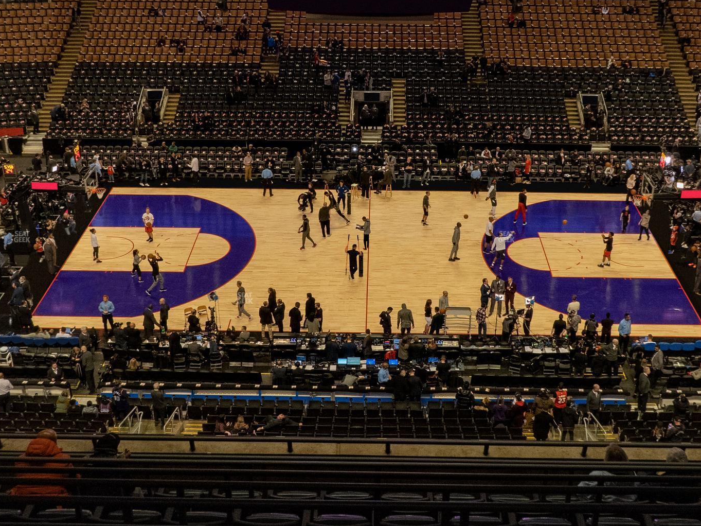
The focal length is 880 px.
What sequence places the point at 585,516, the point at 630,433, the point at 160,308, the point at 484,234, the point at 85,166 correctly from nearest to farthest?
the point at 585,516, the point at 630,433, the point at 160,308, the point at 484,234, the point at 85,166

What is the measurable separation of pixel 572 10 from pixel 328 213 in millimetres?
22100

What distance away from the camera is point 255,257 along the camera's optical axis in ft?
93.9

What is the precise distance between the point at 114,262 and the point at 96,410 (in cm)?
974

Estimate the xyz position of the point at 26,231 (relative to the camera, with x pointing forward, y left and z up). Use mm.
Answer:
(29259, 10712, 1050)

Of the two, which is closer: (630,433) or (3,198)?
(630,433)

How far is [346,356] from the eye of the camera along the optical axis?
2240 centimetres

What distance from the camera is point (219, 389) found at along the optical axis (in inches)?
842

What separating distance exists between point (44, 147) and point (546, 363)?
2480cm

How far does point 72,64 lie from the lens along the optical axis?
4269cm

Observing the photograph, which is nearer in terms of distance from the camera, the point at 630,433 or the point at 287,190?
the point at 630,433

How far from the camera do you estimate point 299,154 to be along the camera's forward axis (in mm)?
35524

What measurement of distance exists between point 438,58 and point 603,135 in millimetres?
8837

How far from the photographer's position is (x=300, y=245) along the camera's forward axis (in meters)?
29.5

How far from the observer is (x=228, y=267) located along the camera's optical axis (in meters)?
28.1

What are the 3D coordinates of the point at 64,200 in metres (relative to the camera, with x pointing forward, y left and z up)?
(31.72, 10.26, 2.23)

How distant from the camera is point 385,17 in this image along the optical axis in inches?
808

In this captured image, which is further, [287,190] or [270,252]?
[287,190]

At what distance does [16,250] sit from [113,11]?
64.3ft

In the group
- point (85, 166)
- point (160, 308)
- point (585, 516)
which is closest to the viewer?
point (585, 516)

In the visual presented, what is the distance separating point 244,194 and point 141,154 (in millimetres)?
5116

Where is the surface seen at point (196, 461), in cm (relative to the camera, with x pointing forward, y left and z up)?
(721, 126, -162)

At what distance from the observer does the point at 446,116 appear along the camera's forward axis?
38339 millimetres
